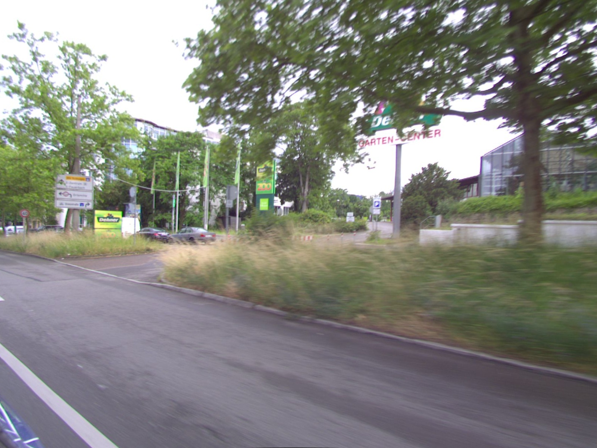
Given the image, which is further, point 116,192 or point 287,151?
point 287,151

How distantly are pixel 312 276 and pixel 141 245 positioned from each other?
1684 centimetres

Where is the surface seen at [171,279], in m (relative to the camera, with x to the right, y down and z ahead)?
(-3.53, 1.49, 10.34)

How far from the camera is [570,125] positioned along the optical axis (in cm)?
950

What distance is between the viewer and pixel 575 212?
2007cm

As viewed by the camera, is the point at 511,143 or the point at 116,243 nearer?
the point at 116,243

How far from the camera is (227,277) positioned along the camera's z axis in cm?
835

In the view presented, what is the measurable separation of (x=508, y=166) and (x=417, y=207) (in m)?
7.13

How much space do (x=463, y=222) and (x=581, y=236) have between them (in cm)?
1757

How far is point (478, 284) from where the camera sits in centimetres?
586

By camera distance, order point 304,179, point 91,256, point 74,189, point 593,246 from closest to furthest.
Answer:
point 593,246 < point 91,256 < point 74,189 < point 304,179

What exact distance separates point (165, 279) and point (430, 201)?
26502 millimetres

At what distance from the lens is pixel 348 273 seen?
6.98 meters

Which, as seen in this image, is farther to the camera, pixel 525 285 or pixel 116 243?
pixel 116 243

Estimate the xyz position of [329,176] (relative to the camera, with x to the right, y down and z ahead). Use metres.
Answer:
(4.32, -6.55, 52.16)

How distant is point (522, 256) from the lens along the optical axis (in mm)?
7059

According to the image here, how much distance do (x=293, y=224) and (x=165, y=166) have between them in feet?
117

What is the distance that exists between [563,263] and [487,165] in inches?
922

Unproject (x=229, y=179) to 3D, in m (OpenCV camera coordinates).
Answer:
(-9.17, -5.78, 49.14)

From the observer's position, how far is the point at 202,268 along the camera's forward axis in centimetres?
932

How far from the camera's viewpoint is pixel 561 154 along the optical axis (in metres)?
26.0

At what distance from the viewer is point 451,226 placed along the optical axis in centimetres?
2090

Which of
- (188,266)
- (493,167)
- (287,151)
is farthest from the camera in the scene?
(287,151)
